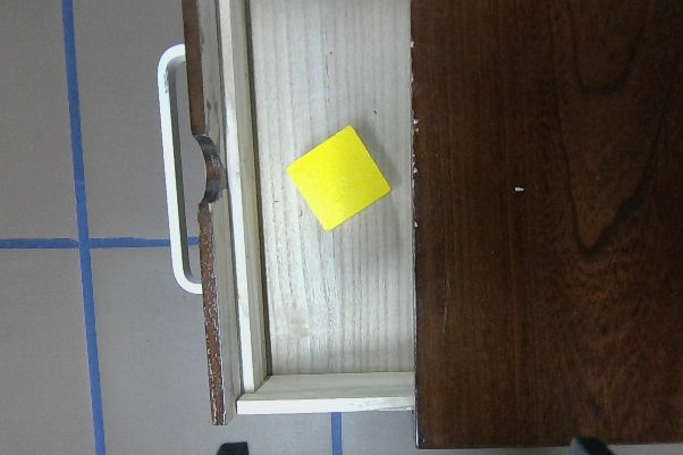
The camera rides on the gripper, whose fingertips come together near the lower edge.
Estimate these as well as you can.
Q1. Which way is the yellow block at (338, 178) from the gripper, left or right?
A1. left

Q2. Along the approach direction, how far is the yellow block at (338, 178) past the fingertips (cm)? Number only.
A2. 18.5

